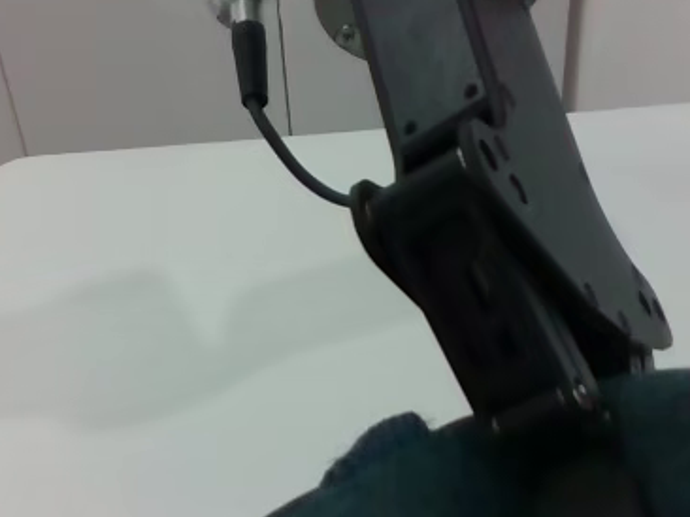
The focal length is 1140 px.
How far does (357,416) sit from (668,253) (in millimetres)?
209

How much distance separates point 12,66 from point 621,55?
0.823m

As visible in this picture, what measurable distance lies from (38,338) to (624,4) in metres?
0.834

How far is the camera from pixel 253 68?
1.063 ft

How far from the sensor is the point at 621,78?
1.259 metres

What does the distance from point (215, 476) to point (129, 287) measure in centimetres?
15.2

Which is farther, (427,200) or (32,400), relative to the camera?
(32,400)

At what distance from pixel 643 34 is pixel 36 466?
849 mm

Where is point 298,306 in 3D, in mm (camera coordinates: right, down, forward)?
(-25, 26, 605)

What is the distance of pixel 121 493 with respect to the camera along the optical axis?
499 millimetres

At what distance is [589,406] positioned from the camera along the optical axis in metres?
0.228

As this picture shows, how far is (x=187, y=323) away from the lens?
595 millimetres

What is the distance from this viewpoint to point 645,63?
1171mm

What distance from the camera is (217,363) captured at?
56.9 centimetres

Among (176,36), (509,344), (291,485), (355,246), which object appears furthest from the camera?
(176,36)

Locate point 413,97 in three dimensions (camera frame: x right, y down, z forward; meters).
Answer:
(0.016, -0.037, 0.264)

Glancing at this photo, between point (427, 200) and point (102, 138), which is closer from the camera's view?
point (427, 200)

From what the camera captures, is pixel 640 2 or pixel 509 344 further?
pixel 640 2

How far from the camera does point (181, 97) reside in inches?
63.72

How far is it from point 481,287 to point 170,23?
4.525 ft

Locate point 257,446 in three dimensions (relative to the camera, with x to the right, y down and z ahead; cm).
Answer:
(-4.1, 8.7, 52.2)

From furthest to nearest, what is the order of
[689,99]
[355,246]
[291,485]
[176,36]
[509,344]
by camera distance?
1. [176,36]
2. [689,99]
3. [355,246]
4. [291,485]
5. [509,344]

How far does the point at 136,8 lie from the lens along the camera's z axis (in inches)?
60.65
